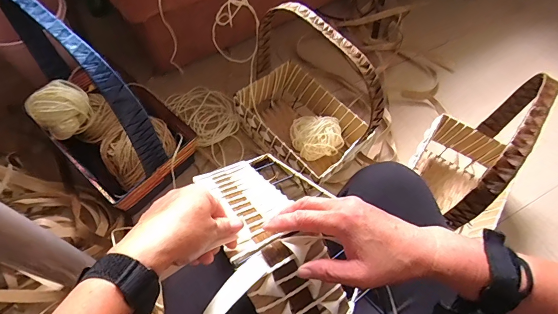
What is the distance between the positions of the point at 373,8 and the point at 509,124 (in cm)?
80.4

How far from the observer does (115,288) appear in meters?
0.231

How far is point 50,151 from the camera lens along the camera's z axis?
0.999 m

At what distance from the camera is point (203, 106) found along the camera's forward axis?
1.128 meters

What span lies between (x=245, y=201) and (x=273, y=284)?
0.485 feet

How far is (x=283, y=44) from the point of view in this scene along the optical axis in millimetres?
1343

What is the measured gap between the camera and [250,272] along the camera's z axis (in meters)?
0.364

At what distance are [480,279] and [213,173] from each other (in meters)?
0.447

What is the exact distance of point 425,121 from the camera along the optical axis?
1.195 m

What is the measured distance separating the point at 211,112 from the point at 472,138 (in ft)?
2.560

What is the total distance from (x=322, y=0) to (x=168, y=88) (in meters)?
0.865

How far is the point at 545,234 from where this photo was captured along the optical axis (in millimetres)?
1153

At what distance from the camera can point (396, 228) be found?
1.088 ft

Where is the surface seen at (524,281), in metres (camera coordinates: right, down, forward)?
(0.210, 0.107, 0.316)

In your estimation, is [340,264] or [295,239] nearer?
[340,264]

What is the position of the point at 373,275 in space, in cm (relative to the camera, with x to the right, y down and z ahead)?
(8.2, 10.5, 31.4)

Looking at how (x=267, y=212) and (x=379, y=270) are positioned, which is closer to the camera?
(x=379, y=270)

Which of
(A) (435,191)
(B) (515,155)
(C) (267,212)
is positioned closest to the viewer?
(C) (267,212)

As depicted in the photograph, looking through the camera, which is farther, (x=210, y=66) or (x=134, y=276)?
(x=210, y=66)

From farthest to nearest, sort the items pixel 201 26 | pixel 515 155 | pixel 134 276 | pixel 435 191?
1. pixel 435 191
2. pixel 201 26
3. pixel 515 155
4. pixel 134 276

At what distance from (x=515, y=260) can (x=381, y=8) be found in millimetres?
1456

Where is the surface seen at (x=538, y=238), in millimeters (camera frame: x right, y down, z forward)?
(808, 258, 1156)

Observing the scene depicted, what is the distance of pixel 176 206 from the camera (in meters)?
0.301
